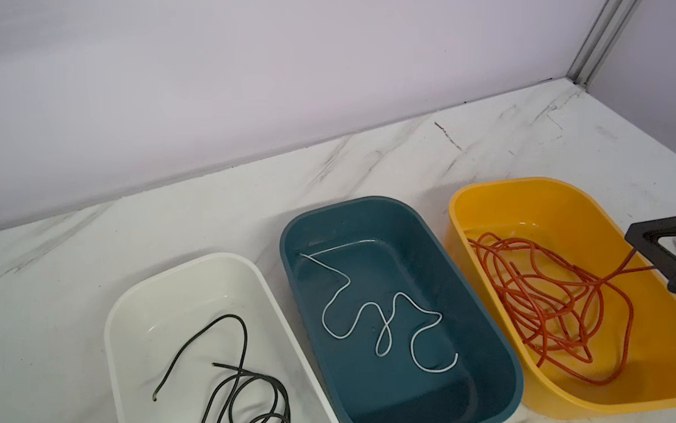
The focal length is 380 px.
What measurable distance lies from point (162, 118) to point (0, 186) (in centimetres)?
24.5

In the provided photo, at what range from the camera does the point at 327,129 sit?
663 mm

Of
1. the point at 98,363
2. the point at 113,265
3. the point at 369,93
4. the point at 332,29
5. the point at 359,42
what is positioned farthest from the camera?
the point at 369,93

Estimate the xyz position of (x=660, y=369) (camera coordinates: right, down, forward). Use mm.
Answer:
(293, 140, 425)

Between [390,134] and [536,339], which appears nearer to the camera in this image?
[536,339]

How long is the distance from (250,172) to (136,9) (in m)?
0.246

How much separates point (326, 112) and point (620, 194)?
41.4 cm

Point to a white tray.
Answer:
(171, 314)

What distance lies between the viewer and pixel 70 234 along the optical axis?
46.5 cm

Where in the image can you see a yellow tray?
[644,391]

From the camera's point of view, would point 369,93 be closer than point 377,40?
No

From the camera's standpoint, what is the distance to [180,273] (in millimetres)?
381

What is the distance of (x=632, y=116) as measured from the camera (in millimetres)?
793

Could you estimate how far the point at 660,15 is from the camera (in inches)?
28.71

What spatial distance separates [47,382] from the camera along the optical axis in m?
0.344

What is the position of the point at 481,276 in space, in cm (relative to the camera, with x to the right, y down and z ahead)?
(13.5, 6.1, 41.5)

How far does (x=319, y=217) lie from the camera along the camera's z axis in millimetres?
453

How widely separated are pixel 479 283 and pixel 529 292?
100 millimetres

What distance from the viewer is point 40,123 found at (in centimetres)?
43.3

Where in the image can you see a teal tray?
(402, 403)
